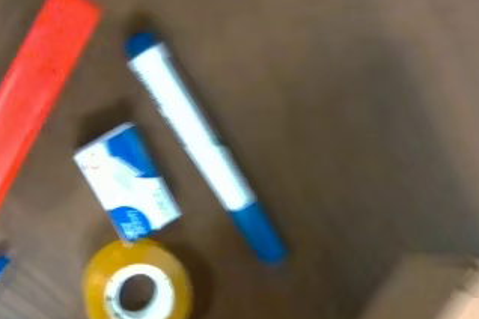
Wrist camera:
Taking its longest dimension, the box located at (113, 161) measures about 5 cm.
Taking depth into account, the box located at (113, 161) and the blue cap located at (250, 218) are 8 cm apart.
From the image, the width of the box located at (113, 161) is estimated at 3 cm.
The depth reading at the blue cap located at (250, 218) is 27 cm.
